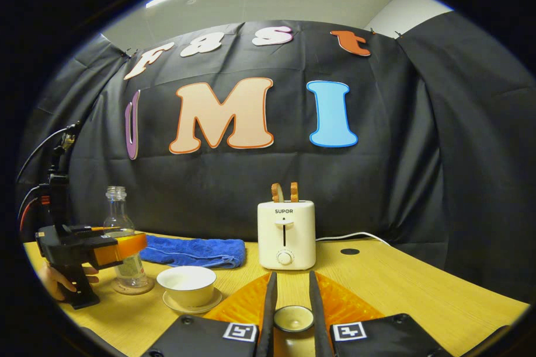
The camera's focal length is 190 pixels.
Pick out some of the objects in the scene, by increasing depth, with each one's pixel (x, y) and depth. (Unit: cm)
1. white toaster: [286, 232]; 38.7 cm
2. blue towel: [209, 253]; 41.8 cm
3. colorful letter cutout: [245, 104]; 58.3 cm
4. colorful letter cutout: [333, 130]; 61.4 cm

